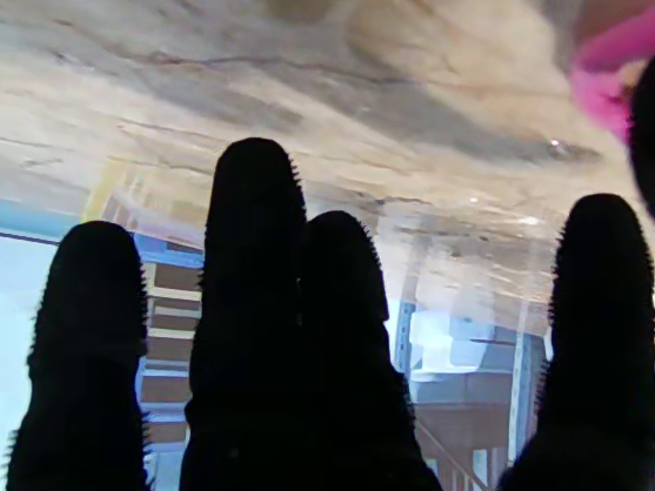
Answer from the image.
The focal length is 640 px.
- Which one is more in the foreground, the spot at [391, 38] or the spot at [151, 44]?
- the spot at [391, 38]
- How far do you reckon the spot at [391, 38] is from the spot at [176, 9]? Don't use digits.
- thirty-eight millimetres
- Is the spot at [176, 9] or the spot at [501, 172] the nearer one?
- the spot at [176, 9]
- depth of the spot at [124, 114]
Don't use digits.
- one hundred seventy-eight millimetres
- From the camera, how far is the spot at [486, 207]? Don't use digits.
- two hundred three millimetres
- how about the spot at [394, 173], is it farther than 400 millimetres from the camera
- no
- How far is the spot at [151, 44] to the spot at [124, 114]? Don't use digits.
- fifty-five millimetres
